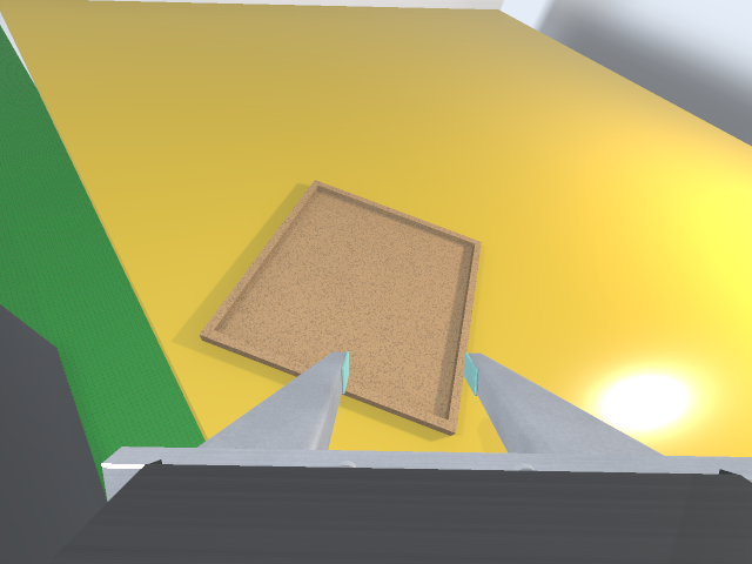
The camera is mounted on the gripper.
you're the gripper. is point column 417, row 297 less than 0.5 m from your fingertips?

Yes

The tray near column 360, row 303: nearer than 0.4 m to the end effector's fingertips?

Yes

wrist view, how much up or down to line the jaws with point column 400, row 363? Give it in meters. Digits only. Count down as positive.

+0.062

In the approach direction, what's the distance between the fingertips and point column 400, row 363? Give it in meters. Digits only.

0.141

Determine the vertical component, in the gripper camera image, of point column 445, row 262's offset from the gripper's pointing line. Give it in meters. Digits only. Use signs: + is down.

-0.017

